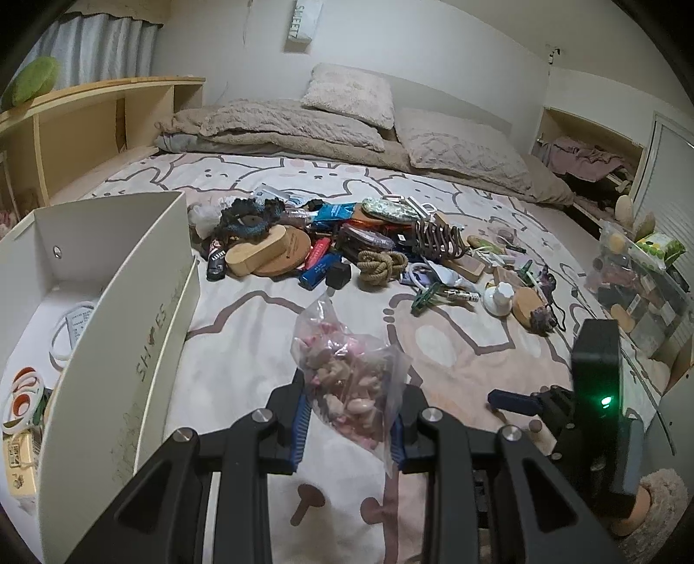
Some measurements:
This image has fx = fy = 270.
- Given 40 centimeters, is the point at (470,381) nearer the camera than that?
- Yes.
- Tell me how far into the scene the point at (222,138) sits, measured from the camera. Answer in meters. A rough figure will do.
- Around 0.71 meters.
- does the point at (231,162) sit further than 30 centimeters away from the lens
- Yes.
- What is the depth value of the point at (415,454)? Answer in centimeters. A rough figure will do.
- Around 7 centimeters.
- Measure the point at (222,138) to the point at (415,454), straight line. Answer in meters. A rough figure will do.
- Around 0.97 meters.
